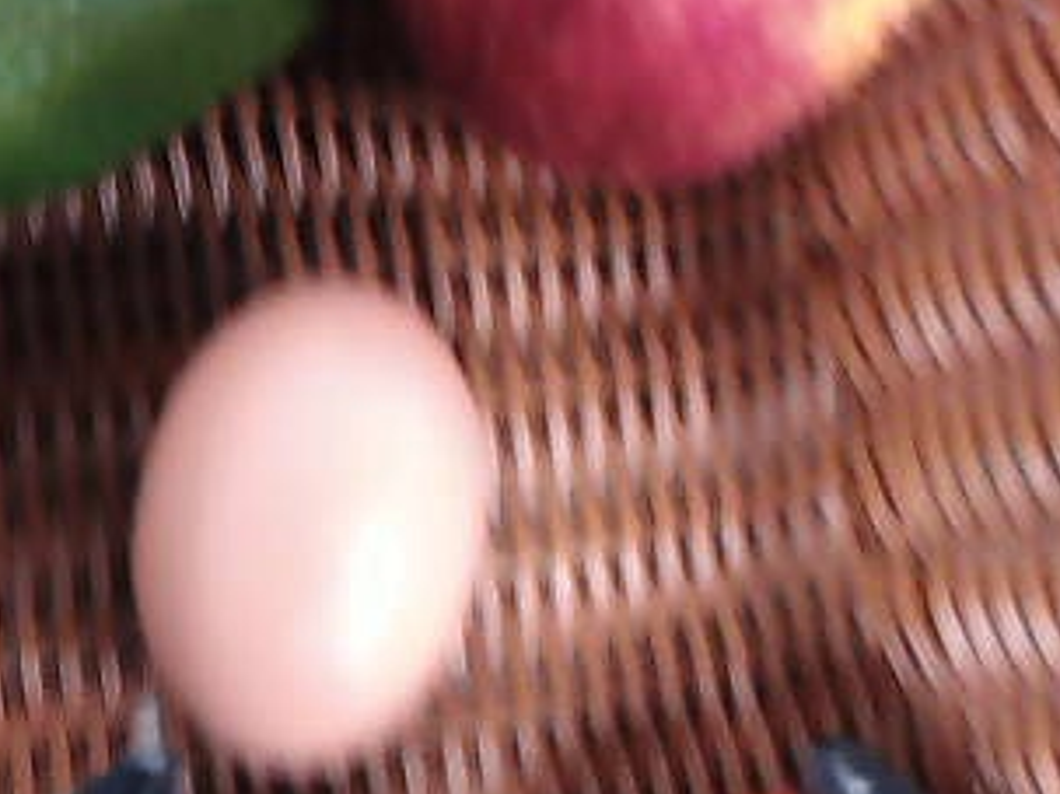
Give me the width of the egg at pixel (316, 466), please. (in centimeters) 4.2
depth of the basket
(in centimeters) 22.6
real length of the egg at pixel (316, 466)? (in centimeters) 6.1
